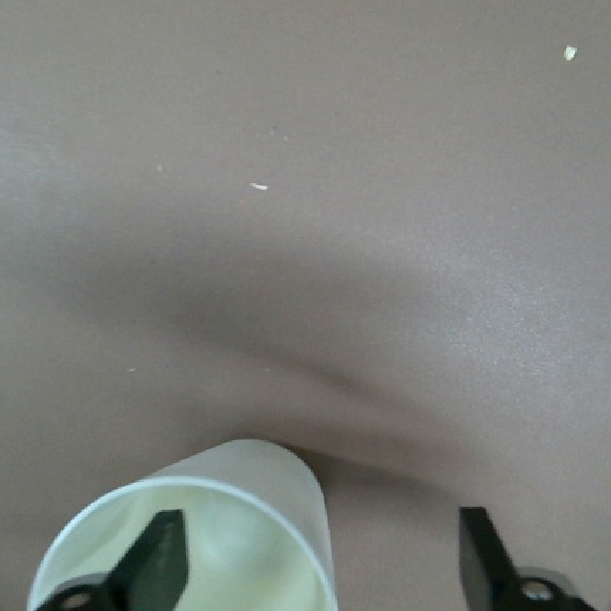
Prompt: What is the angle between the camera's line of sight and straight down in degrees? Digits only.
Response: 7

